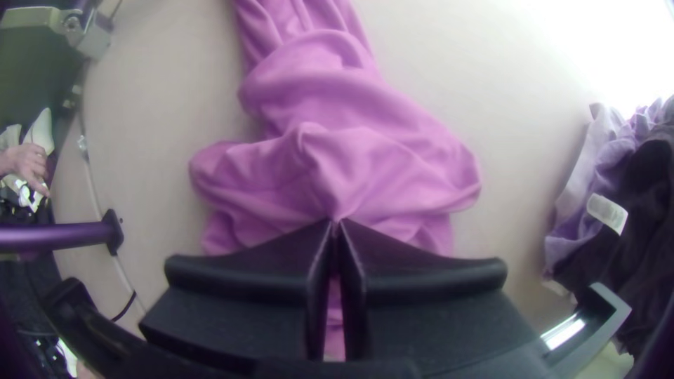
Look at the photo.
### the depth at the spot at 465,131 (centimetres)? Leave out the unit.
17.5

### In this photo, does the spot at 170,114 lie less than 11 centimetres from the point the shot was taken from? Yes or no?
No

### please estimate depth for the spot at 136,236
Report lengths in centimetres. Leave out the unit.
19.0

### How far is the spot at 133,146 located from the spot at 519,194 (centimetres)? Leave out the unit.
39.6

